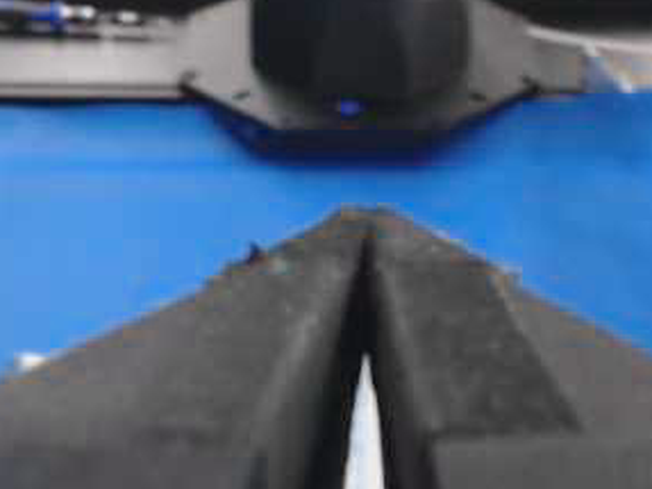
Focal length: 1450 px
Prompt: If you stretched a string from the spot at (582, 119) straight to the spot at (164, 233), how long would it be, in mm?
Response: 243 mm

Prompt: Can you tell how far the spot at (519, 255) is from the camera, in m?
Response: 0.684 m

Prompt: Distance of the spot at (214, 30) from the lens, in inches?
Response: 33.8 in

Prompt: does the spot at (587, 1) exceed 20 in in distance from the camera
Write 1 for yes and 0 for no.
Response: 1

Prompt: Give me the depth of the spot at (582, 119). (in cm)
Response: 78.9 cm

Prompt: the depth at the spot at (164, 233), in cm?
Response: 70.5 cm

